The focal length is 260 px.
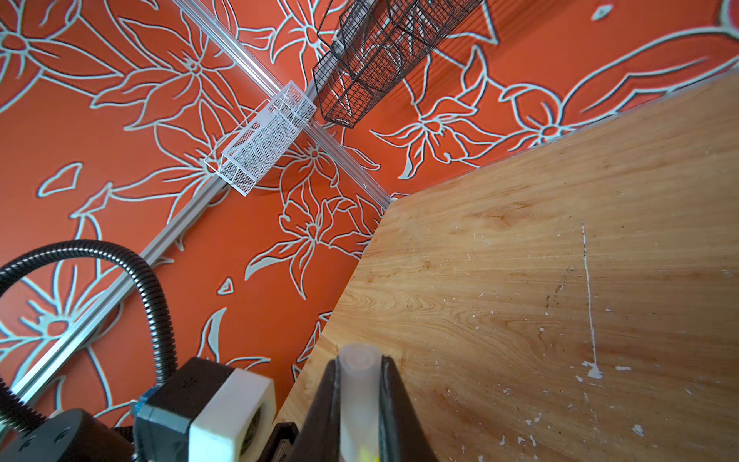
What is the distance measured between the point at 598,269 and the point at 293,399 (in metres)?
0.603

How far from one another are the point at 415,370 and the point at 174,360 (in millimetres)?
335

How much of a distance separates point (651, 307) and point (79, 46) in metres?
1.020

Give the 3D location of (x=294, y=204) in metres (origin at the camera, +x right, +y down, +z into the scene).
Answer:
(-0.192, -0.052, 0.750)

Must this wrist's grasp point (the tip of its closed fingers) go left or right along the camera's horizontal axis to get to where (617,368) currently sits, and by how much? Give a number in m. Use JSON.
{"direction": "right", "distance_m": 0.228}

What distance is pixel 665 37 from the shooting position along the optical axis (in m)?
0.336

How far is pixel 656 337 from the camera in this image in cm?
22.3

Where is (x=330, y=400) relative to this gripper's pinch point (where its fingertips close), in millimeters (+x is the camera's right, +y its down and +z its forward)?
(-7, -5, -24)

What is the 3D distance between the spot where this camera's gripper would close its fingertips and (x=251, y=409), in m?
0.053

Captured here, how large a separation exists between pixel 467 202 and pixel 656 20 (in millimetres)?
331

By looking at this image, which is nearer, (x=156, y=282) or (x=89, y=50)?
(x=156, y=282)

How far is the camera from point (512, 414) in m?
0.265

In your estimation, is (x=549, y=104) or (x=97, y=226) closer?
(x=549, y=104)

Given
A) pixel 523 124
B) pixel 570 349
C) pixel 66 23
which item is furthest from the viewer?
pixel 66 23

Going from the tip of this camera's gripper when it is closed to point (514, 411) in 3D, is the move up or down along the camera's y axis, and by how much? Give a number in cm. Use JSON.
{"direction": "down", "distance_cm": 13.1}

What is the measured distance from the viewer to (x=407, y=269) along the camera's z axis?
0.560 meters

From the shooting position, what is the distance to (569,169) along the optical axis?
0.398 m

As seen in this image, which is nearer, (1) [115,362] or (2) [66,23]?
(1) [115,362]

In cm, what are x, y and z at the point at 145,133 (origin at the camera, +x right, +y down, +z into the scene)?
(-49.3, -19.3, 59.2)

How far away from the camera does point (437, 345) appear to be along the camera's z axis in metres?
0.385

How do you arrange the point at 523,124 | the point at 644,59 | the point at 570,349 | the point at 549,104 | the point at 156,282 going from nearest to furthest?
the point at 156,282 → the point at 570,349 → the point at 644,59 → the point at 549,104 → the point at 523,124

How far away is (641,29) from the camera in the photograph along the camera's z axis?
34.1cm

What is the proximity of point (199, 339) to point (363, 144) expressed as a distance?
625 mm

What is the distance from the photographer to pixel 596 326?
10.17 inches

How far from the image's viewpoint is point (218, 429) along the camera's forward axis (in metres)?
0.101

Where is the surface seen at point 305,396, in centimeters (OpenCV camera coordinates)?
(-12.0, 34.8, 55.6)

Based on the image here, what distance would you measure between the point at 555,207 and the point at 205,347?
729mm
